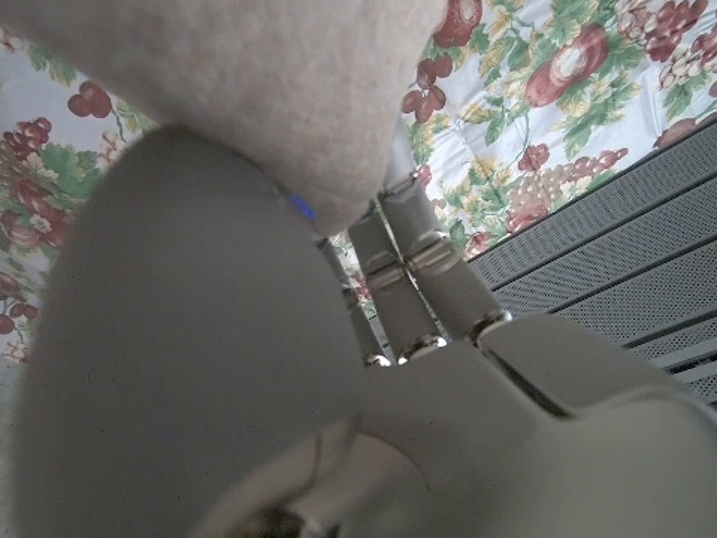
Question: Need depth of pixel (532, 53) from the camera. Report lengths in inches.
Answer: 16.3 in

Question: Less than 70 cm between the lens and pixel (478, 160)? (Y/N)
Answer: Y

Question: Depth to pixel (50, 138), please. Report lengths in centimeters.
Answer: 45.1 cm

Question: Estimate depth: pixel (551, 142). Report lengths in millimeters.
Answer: 477 mm

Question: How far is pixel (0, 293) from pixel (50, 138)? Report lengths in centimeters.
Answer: 38.5 cm

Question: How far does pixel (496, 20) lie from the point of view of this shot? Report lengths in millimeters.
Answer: 396 mm

